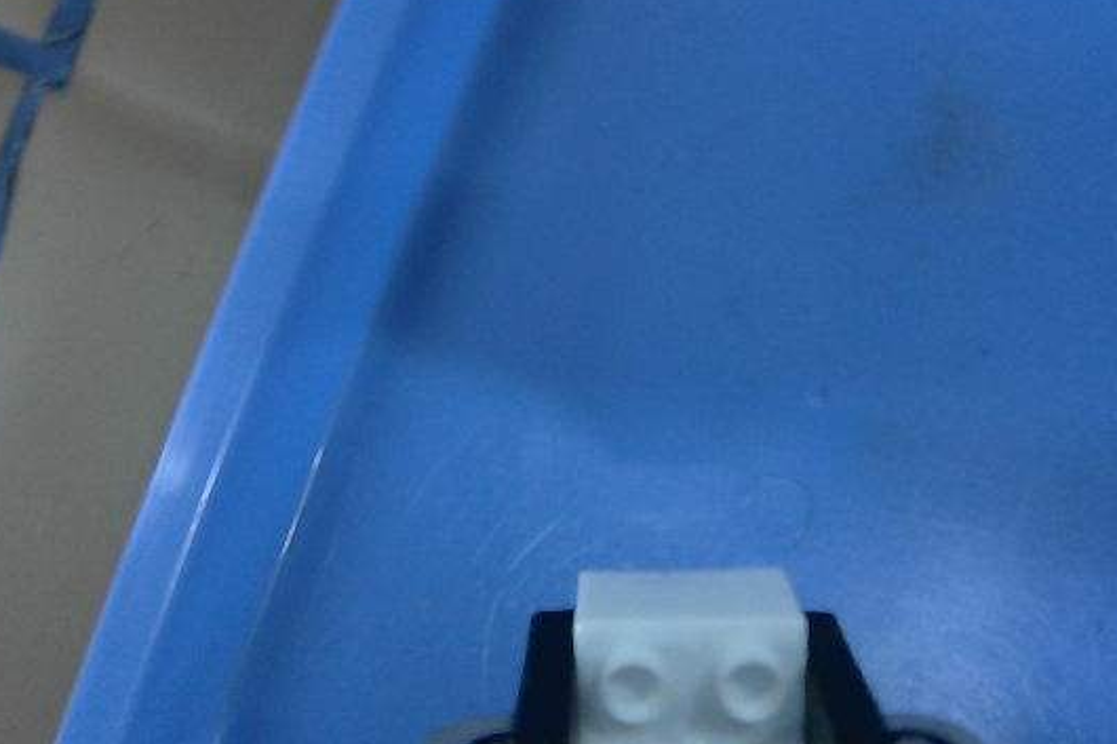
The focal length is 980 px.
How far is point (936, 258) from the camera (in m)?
0.235
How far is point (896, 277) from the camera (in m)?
0.236
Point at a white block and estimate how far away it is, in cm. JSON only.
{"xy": [688, 656], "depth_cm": 13.3}
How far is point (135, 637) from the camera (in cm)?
21.6
